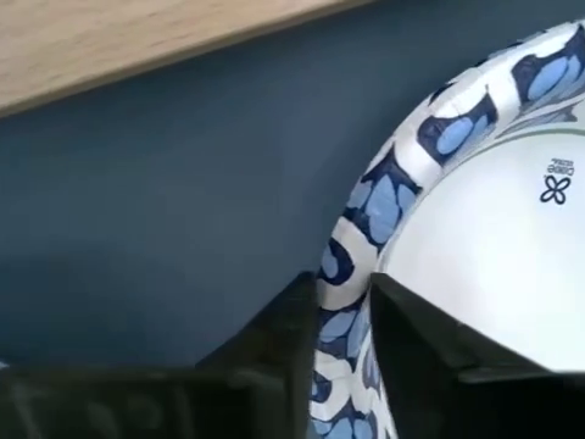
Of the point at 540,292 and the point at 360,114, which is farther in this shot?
the point at 540,292

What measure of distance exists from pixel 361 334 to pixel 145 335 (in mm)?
77

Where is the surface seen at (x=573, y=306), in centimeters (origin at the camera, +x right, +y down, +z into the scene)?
(10.7, 3.3, 14.4)

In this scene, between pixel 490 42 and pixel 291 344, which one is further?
pixel 490 42

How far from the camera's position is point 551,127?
0.119m

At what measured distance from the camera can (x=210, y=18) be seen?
8.9 centimetres

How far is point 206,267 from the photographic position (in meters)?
0.132

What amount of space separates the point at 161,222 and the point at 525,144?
11.8cm

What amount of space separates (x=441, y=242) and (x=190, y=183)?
84 millimetres

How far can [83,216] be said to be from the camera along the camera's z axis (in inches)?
4.87

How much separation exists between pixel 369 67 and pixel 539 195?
2.89 inches

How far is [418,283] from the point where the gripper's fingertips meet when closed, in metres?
0.036

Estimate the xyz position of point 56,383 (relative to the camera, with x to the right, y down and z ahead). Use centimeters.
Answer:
(-2.1, 1.5, 3.5)

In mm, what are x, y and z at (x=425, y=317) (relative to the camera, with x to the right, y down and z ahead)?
(26, 19, 76)

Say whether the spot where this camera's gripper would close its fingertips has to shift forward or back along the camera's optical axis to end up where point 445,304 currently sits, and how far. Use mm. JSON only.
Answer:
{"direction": "forward", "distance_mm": 27}

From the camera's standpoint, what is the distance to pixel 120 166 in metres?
0.119

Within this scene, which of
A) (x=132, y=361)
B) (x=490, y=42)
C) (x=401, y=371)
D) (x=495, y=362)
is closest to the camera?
(x=495, y=362)

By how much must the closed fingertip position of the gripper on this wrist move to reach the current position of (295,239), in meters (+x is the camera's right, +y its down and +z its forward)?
(-0.013, -0.012, 0.020)

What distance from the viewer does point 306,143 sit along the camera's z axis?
119 millimetres

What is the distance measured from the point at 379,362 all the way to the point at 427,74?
82 mm

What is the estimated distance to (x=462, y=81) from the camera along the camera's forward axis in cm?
9.2

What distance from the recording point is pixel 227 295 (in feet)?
0.441

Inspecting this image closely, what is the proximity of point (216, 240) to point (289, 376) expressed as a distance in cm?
7.2

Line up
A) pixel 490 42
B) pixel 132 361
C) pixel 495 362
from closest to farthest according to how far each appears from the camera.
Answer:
1. pixel 495 362
2. pixel 490 42
3. pixel 132 361

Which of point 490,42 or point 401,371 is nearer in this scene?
point 401,371

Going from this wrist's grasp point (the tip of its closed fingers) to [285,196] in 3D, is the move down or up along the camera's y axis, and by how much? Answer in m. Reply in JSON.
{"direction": "up", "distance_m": 0.026}

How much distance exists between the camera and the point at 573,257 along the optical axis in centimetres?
13.9
